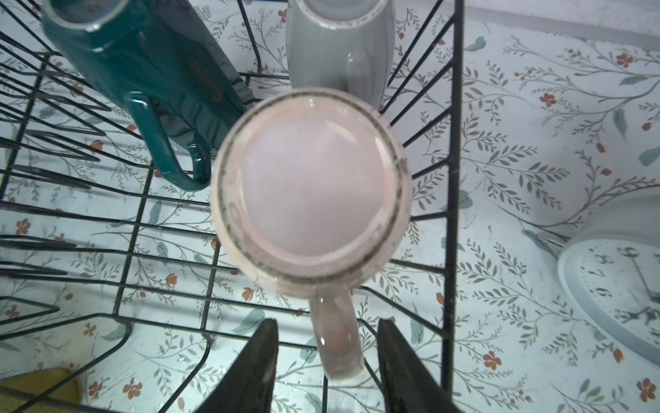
The dark teal mug is out of line with the gripper, and to fix that it must be moved in the image to the right.
Horizontally, the white alarm clock falls on this side of the gripper in the photo: right
Gripper direction (vertical, image) to get closer to the dark teal mug: up.
In image terms, the vertical direction the dark teal mug must move to reach the white alarm clock is down.
